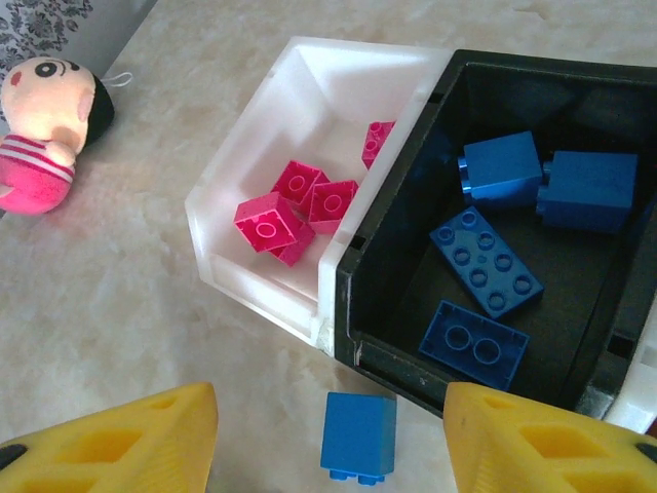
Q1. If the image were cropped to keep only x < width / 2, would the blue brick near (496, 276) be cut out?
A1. yes

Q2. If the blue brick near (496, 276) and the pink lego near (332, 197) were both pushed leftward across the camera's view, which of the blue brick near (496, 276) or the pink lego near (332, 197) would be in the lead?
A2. the pink lego

